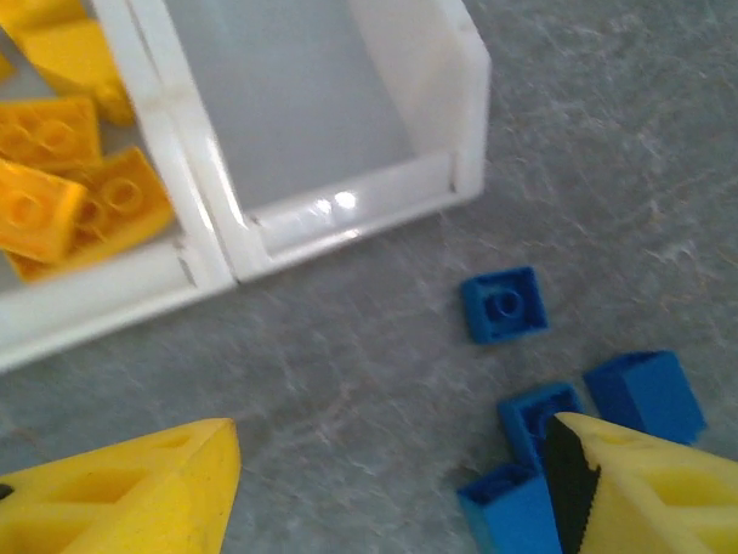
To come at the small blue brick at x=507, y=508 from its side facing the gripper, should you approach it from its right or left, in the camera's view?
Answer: Left
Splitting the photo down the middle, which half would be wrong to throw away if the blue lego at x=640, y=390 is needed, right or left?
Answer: Right
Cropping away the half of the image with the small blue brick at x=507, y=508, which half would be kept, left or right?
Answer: Left
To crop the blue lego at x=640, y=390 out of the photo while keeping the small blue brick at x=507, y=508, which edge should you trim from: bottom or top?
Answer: Top
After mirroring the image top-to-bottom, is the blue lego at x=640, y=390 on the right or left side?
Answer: Right
